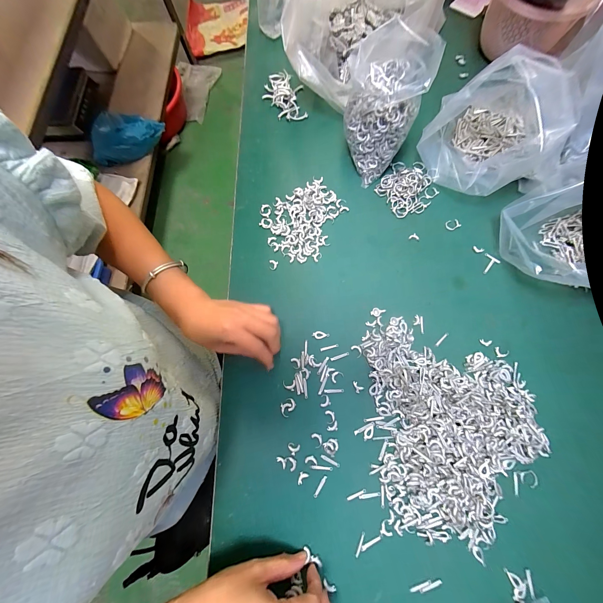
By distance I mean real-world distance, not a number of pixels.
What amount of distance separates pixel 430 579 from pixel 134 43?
1936mm

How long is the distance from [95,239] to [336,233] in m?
0.293

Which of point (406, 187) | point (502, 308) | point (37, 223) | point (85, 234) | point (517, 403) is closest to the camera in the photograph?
point (37, 223)

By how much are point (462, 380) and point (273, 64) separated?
57.2cm

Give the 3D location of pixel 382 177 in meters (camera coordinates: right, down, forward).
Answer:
(0.121, -0.184, 0.378)

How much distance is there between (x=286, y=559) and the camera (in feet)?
0.835

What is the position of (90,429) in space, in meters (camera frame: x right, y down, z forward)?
(-0.127, 0.077, 0.153)

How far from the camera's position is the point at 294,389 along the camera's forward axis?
31.1cm

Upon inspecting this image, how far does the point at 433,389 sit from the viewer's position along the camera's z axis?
0.300 m

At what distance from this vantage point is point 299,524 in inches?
10.85

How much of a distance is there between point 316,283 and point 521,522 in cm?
34.7

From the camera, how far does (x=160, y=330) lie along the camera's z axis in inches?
13.34

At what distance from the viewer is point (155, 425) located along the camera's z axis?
0.194 metres

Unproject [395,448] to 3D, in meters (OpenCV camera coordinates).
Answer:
(0.108, 0.168, 0.292)

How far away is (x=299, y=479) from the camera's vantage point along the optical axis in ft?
0.937

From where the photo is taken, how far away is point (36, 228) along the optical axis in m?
0.195

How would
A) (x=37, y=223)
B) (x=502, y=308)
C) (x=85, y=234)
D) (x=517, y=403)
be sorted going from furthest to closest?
(x=502, y=308) > (x=517, y=403) > (x=85, y=234) > (x=37, y=223)

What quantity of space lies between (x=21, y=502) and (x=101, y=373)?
0.217 ft

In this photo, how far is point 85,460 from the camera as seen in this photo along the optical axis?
15.0 cm

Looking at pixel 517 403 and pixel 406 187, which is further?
pixel 406 187

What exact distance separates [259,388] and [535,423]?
32.2cm

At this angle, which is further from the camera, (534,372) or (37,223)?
(534,372)

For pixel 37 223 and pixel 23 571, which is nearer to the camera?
pixel 23 571
